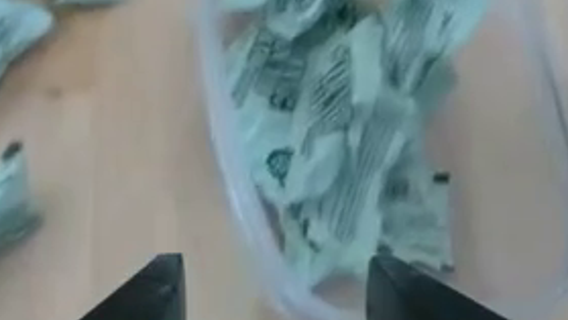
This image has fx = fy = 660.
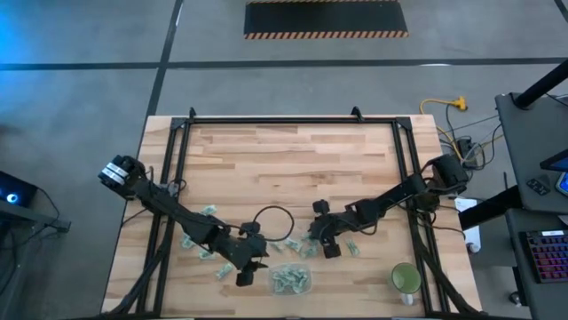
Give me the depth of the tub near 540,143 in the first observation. Maybe 24.3 centimetres.
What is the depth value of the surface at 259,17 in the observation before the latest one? 21.5 centimetres, roughly.
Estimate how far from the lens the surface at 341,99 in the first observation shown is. 17.9 centimetres.
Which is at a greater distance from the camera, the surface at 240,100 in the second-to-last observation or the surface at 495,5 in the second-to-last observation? The surface at 495,5 in the second-to-last observation, it's more distant.
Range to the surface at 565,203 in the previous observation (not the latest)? That's 23.7 centimetres.
